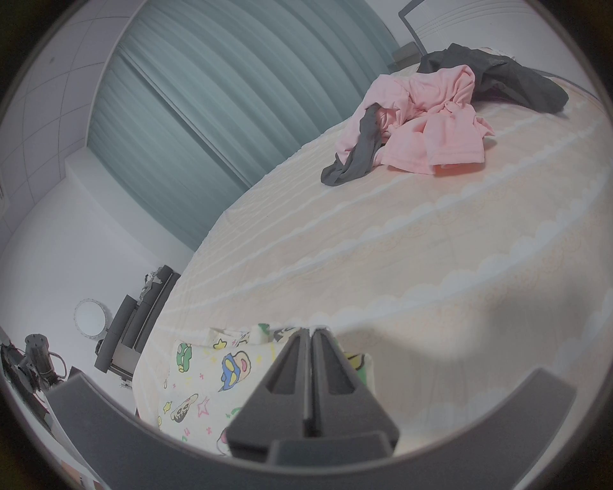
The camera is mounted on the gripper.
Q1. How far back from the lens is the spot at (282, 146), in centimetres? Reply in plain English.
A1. The depth of the spot at (282, 146) is 125.9 centimetres.

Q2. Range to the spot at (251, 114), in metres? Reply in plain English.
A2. The z-distance from the camera to the spot at (251, 114) is 1.077 metres.

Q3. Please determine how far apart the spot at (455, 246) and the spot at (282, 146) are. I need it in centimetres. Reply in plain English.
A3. The actual distance between the spot at (455, 246) and the spot at (282, 146) is close to 146.1 centimetres.

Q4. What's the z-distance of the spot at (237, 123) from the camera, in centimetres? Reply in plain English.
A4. The estimated depth of the spot at (237, 123) from the camera is 112.9 centimetres.

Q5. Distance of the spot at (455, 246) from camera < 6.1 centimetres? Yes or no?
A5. No.

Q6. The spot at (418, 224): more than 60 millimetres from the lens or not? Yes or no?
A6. Yes.

